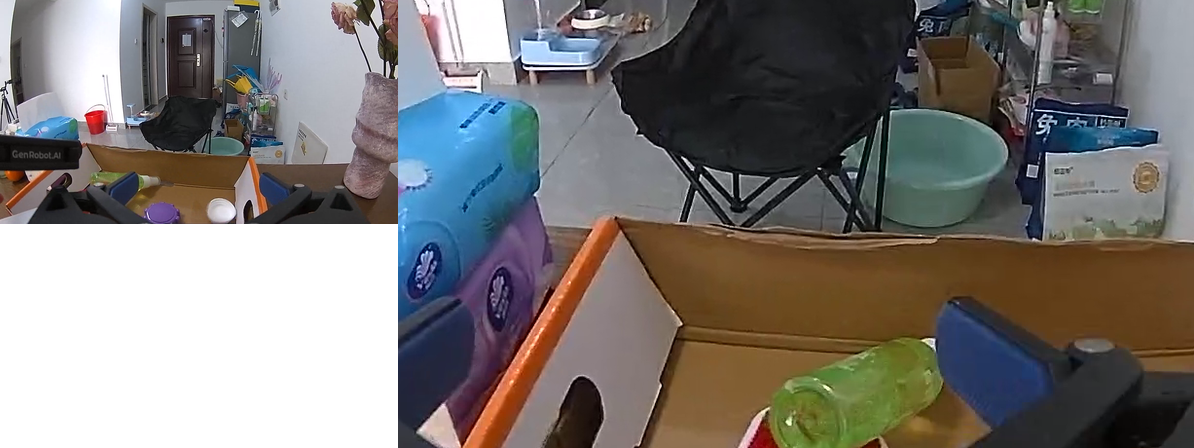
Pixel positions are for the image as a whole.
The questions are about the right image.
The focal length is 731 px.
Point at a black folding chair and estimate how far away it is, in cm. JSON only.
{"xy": [770, 69], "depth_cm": 153.0}
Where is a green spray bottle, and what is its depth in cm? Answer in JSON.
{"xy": [857, 401], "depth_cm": 22.4}
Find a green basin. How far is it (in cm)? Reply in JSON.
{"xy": [945, 166], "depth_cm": 173.7}
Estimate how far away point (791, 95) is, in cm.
146.1
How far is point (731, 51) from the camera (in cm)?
155.8
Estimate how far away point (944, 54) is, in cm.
214.3
